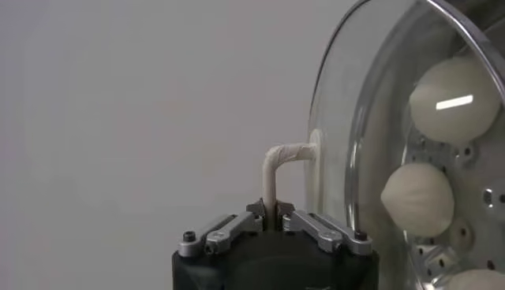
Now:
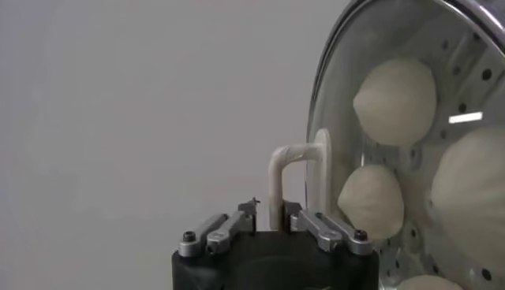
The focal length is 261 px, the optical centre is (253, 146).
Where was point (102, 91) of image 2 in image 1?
[140, 81]
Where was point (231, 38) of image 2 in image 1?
[267, 39]
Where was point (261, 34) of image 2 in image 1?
[296, 37]
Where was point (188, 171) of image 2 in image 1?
[216, 165]
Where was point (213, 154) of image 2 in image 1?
[242, 150]
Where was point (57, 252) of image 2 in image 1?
[84, 234]
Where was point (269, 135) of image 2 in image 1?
[298, 136]
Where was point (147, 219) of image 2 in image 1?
[172, 209]
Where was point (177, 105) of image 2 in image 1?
[210, 101]
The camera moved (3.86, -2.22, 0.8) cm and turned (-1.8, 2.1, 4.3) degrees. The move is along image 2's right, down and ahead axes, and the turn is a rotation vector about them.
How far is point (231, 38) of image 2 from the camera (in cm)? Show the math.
In image 1: (267, 39)
Lens distortion: small
Corrected for the turn = (267, 39) rotated by (1.8, -2.1, -4.3) degrees = (249, 29)
Disparity in x = 249 − 231 = 18 px
Pixels from centre = 249 − 253 = -4 px
Depth = (focal length × move right − pixels from centre × move ahead) ÷ disparity = (261 × 3.86 − (-4) × 0.8) ÷ 18 = (1007.46 − (-3.2)) ÷ 18 = 1010.66 ÷ 18 = 56.1 cm
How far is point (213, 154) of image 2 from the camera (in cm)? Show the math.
In image 1: (242, 150)
Lens distortion: small
Corrected for the turn = (242, 150) rotated by (1.8, -2.1, -4.3) degrees = (232, 143)
Disparity in x = 232 − 213 = 19 px
Pixels from centre = 232 − 253 = -21 px
Depth = (focal length × move right − pixels from centre × move ahead) ÷ disparity = (261 × 3.86 − (-21) × 0.8) ÷ 19 = (1007.46 − (-16.8)) ÷ 19 = 1024.26 ÷ 19 = 53.9 cm
